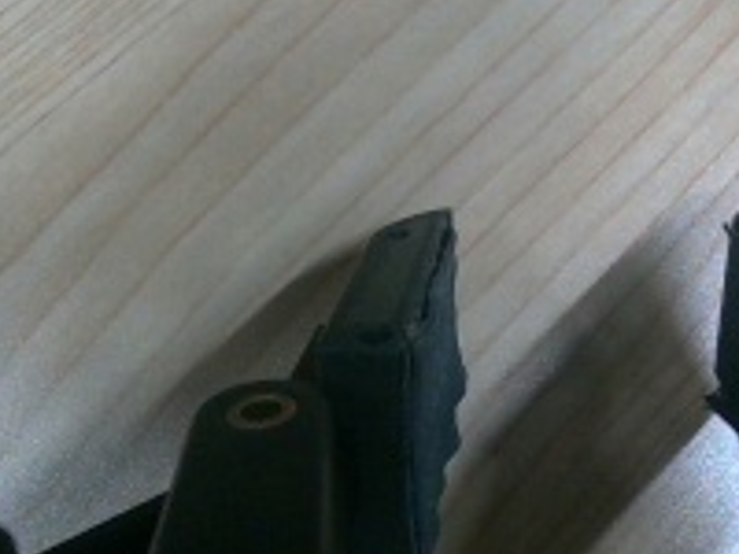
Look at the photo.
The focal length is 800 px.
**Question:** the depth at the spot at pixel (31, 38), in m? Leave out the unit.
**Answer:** 0.122

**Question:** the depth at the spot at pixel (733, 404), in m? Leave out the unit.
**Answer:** 0.098

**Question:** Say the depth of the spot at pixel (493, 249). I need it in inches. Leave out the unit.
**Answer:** 4.4

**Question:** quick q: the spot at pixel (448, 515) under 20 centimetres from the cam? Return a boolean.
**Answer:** True

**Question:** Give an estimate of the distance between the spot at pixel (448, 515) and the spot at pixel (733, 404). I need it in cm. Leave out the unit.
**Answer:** 4.0

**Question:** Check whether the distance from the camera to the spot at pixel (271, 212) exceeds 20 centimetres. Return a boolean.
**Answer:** False

